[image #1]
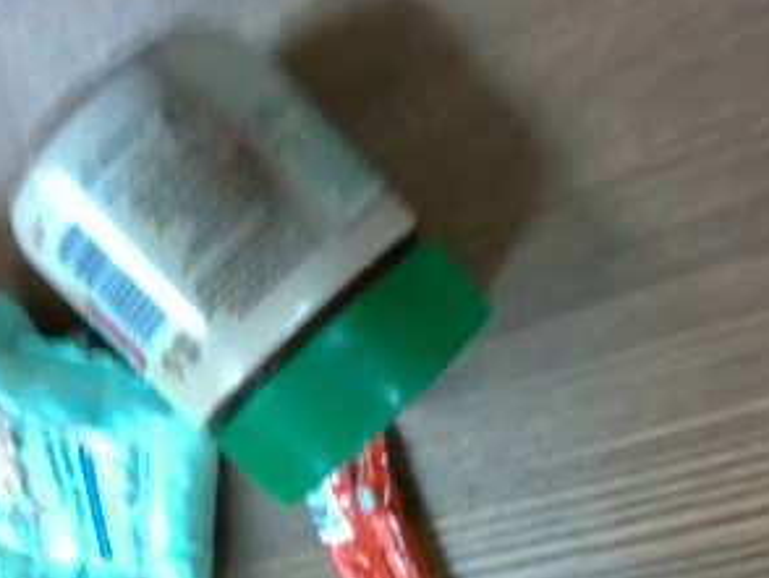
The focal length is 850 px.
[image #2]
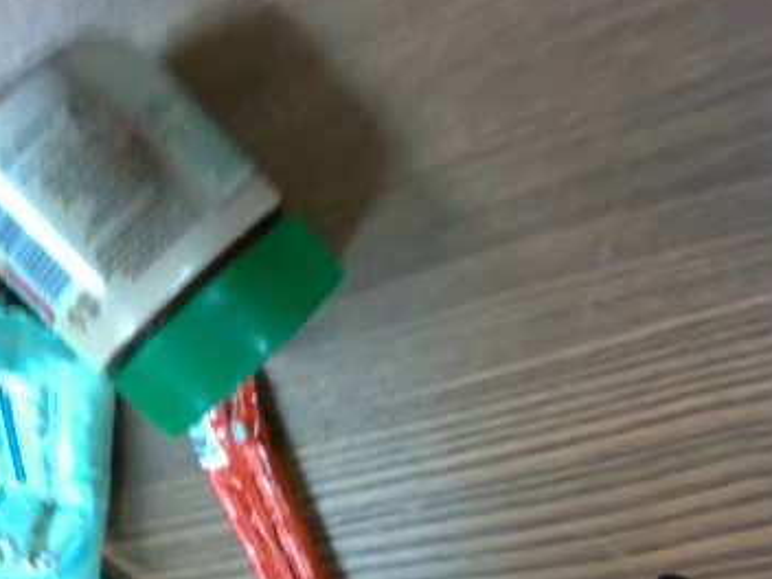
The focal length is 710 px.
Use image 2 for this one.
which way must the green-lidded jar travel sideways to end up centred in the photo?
Right
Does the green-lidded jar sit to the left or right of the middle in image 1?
Left
